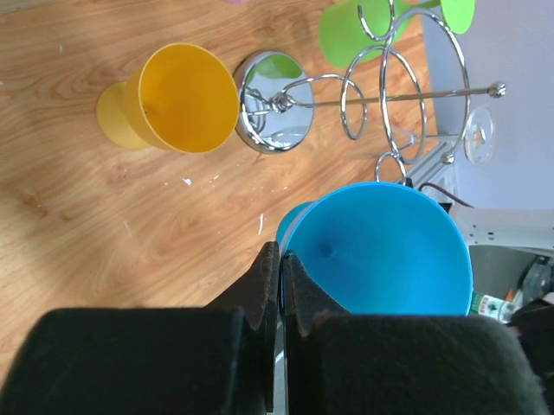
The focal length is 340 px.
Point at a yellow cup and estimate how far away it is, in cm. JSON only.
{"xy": [177, 103], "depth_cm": 33.5}
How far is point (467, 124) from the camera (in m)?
0.364
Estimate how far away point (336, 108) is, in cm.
59.7
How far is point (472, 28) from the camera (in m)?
0.703
